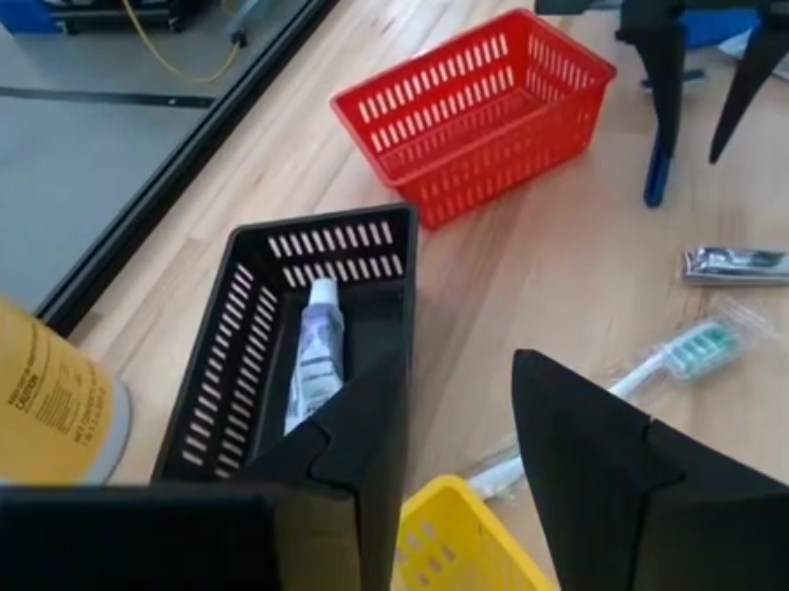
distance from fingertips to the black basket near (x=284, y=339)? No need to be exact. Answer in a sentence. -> The distance from the fingertips to the black basket near (x=284, y=339) is 24 cm.
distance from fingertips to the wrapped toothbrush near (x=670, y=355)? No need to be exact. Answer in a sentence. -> The distance from the fingertips to the wrapped toothbrush near (x=670, y=355) is 19 cm.
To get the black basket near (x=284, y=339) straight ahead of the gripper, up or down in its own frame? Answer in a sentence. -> In gripper coordinates, the vertical direction toward the black basket near (x=284, y=339) is down.
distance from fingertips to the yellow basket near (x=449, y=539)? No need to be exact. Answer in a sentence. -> The distance from the fingertips to the yellow basket near (x=449, y=539) is 13 cm.
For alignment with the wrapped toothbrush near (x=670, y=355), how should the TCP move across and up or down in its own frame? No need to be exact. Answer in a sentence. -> To line the gripper up with the wrapped toothbrush near (x=670, y=355) in its own frame, it should move 11 cm right and 7 cm down.
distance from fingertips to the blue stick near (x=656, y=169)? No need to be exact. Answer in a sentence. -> The distance from the fingertips to the blue stick near (x=656, y=169) is 27 cm.
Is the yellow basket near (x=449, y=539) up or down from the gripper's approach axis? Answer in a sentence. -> For pointing at the yellow basket near (x=449, y=539), the required vertical shift in gripper coordinates is down.
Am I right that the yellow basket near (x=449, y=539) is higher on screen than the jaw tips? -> No.
